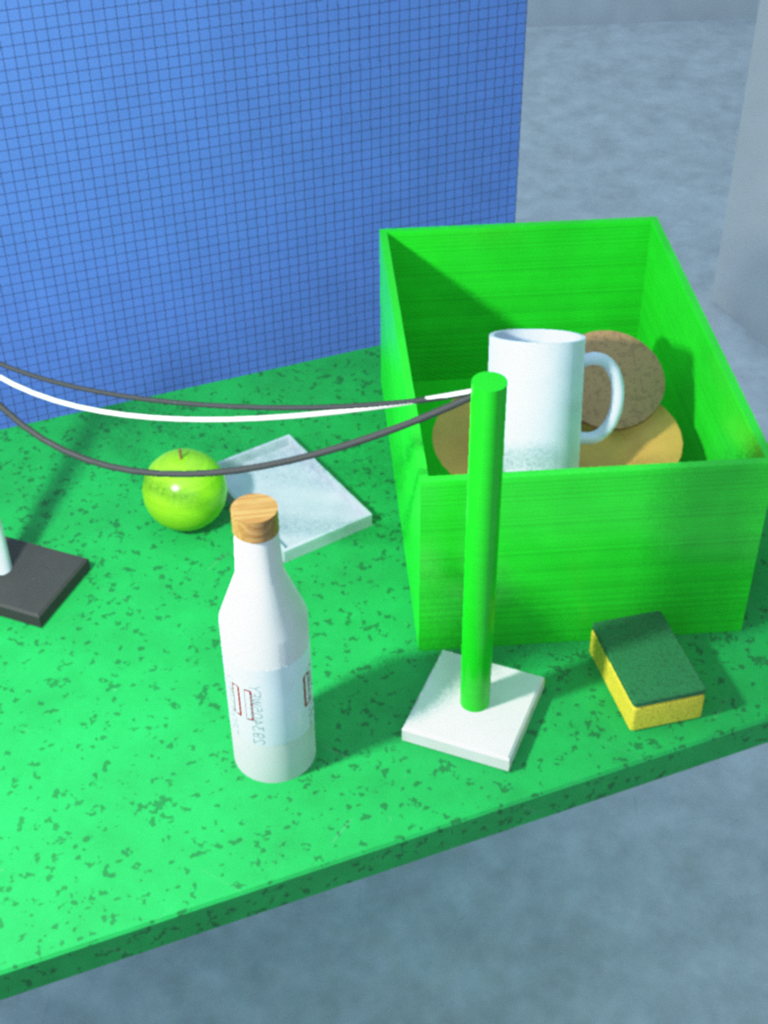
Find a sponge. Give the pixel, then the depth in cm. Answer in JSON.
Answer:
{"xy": [646, 670], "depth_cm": 105.5}

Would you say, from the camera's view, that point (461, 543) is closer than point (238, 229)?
Yes

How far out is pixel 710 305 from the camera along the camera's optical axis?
8.779ft

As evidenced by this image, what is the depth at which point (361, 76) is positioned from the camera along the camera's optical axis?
4.914ft

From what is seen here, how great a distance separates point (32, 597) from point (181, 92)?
1.898 feet

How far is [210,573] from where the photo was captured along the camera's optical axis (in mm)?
1191

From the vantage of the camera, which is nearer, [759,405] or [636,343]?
[636,343]

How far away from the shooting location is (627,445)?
46.67 inches

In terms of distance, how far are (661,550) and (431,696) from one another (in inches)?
8.13

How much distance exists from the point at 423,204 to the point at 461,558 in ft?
2.246

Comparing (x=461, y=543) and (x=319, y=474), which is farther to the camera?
(x=319, y=474)

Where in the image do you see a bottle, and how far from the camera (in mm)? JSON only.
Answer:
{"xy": [266, 651], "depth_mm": 931}

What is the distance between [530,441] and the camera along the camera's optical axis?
1.093 m

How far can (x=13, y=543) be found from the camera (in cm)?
120.0

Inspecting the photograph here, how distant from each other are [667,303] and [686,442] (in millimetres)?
133

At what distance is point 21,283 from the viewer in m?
1.493

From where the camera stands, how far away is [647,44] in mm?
3687

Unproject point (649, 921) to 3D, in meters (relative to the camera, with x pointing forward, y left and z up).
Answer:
(1.627, -0.306, -0.472)

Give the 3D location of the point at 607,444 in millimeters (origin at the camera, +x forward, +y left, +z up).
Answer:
(1188, -188, 57)
